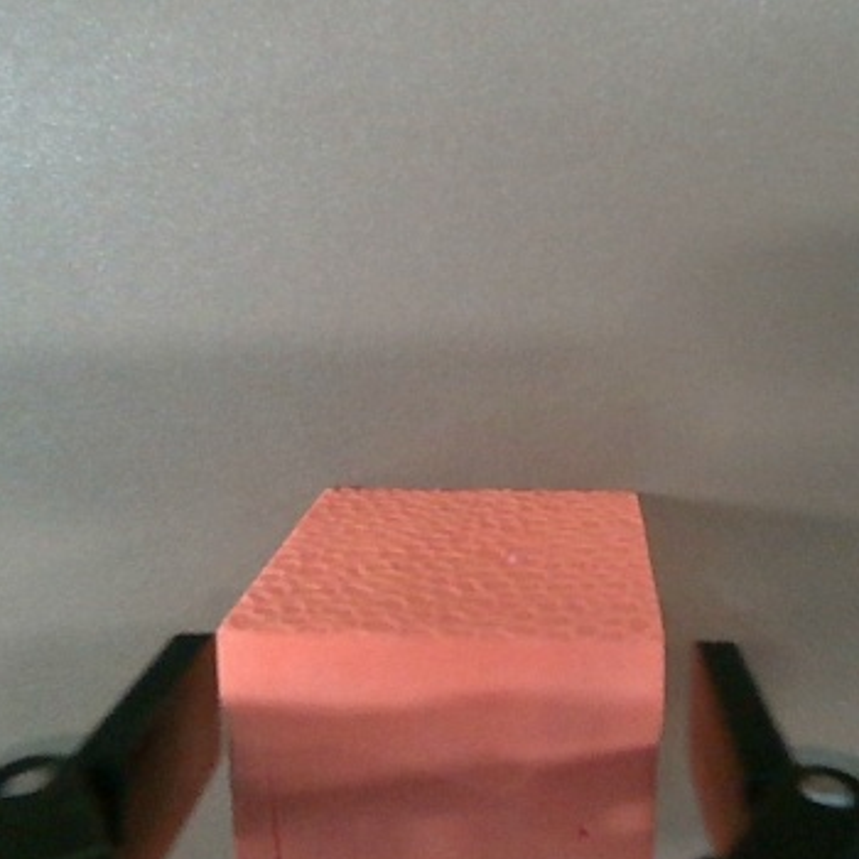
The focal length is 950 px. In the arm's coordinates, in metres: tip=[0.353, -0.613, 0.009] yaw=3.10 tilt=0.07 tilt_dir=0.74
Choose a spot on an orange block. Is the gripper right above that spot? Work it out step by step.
Orange block: at (440, 661)
Spot straight below the gripper: (456, 701)
Error right in the image ≈ 0.003 m
Error up in the image ≈ 0.027 m
Image right, in the arm's axes = (cos(yaw), sin(yaw)) = (cos(3.10), sin(3.10)) = (-0.999, 0.042)
Image up, in the arm's axes = (-sin(yaw), cos(yaw)) = (-0.042, -0.999)
Move = error right × image right + error up × image up = 0.003 × (-0.999, 0.042) + 0.027 × (-0.042, -0.999) = (-0.004, -0.027) m
New position = tip + move = (0.353, -0.613) + (-0.004, -0.027) = (0.349, -0.640) m
Distance to move = √((-0.004)² + (-0.027)²) = 0.027 m
Lined up (within 0.02 m)? 0.027 ≥ 0.02, so no
